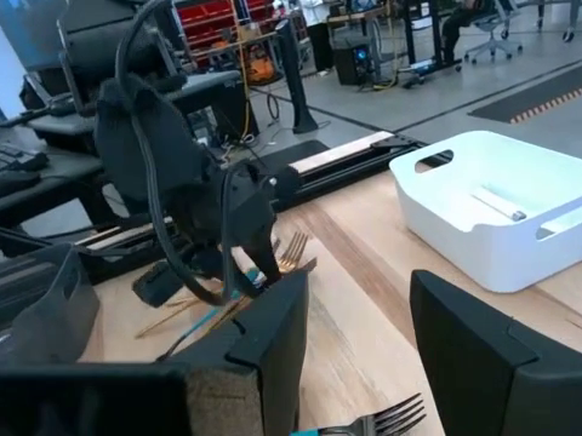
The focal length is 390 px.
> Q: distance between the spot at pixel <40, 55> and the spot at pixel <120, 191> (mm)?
1146 millimetres
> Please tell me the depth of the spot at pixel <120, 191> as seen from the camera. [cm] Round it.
26 centimetres
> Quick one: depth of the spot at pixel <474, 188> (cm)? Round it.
50 centimetres
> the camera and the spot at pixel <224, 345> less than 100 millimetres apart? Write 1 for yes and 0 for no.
1
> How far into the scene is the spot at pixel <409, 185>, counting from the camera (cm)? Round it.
46 centimetres
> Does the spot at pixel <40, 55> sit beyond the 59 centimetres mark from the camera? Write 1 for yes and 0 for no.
1
